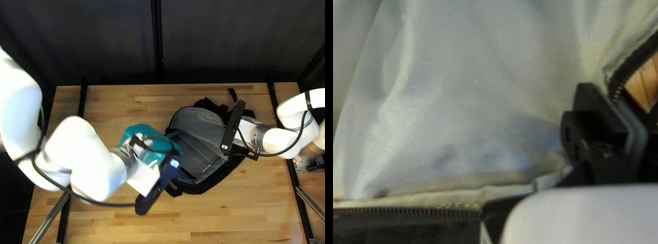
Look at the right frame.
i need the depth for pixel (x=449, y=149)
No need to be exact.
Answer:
Approx. 15 centimeters.
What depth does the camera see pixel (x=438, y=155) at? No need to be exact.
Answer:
Approx. 15 centimeters.
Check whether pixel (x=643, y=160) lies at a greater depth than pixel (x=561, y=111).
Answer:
No.
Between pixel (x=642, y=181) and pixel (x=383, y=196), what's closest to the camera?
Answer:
Pixel (x=642, y=181).
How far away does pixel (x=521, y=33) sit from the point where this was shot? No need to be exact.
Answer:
Approx. 16 centimeters.
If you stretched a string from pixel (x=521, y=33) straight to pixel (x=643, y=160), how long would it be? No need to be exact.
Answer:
Approx. 7 centimeters.
